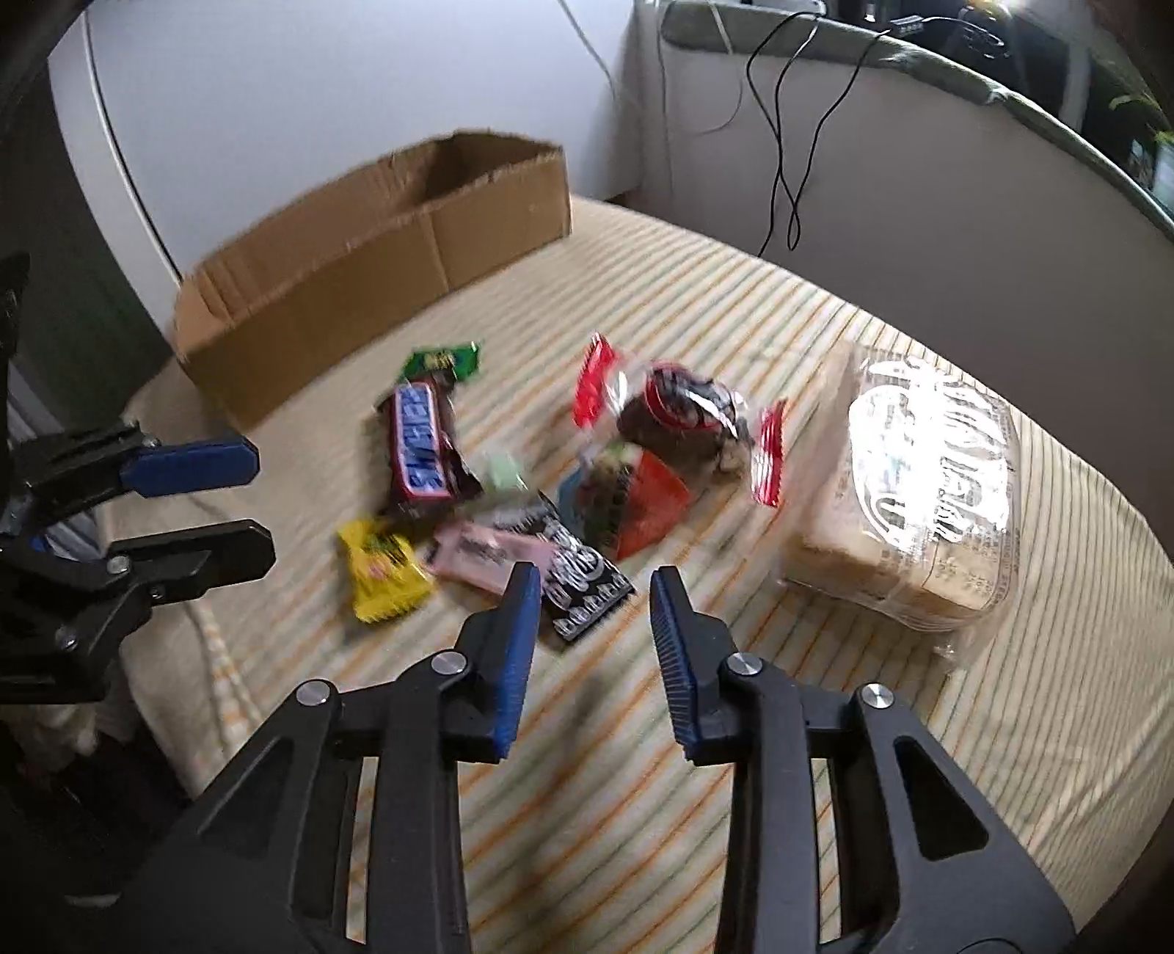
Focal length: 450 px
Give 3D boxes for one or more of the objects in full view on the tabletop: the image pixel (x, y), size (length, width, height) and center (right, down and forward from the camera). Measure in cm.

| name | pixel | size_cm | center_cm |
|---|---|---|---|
| red clear snack package | [695, 424] | [7.1, 4.3, 3.1] | [2.7, -2.2, 16.8] |

